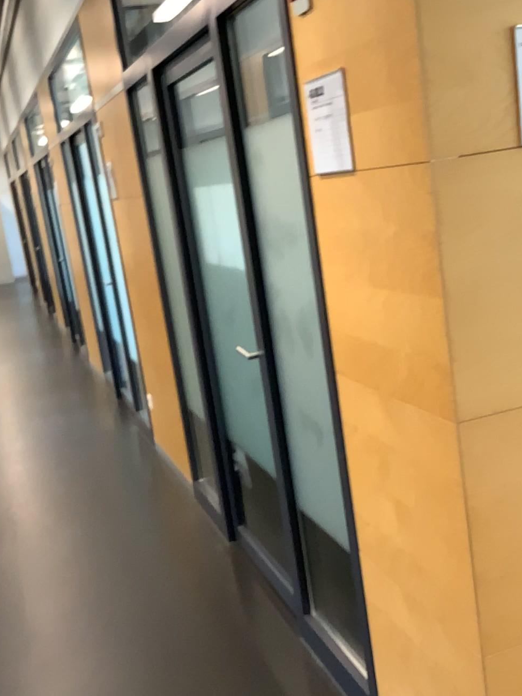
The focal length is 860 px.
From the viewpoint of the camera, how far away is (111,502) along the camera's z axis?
4.57 metres

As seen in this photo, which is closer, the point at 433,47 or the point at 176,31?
the point at 433,47

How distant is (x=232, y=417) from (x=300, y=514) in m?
0.72

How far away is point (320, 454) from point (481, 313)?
3.16ft

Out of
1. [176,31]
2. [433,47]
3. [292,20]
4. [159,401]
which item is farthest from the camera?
[159,401]

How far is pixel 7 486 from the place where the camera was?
5018mm

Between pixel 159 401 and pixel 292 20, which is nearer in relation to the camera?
pixel 292 20

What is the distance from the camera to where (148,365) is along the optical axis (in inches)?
182

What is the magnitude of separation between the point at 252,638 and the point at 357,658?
1.87 ft

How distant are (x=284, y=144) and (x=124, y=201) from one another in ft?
7.62

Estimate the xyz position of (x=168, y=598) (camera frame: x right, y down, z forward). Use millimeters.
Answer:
(-367, 992, 3418)

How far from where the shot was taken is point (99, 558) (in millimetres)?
3887

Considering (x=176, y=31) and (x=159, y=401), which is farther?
(x=159, y=401)

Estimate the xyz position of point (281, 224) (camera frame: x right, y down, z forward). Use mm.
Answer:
(57, -351, 2462)

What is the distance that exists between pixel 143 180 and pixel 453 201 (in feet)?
9.01

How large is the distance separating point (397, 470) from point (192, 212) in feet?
6.22

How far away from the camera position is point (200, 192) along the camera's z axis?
3411 millimetres

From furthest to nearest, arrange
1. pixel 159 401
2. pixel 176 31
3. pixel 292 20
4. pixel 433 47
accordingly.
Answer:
pixel 159 401
pixel 176 31
pixel 292 20
pixel 433 47

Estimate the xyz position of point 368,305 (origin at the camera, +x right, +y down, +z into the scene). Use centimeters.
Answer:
(24, -10, 192)

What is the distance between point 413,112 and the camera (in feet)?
5.11

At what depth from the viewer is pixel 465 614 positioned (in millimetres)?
1740

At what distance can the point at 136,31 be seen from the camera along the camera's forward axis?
4.68 meters

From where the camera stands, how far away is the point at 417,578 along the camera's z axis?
196 centimetres
